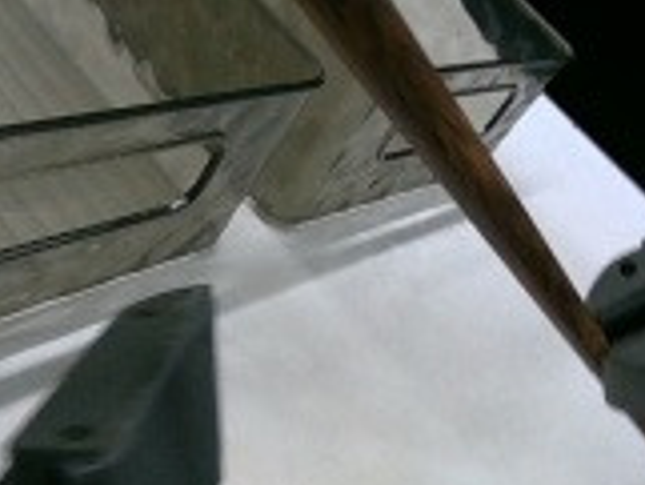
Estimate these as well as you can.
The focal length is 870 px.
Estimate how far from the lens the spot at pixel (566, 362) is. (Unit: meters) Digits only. 0.362
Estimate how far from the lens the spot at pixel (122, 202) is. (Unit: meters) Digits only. 0.283
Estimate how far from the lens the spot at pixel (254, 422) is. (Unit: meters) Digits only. 0.263
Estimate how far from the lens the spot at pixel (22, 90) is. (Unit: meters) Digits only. 0.310
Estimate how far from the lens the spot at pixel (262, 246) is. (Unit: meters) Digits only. 0.319
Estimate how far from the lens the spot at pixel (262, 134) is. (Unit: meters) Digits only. 0.261
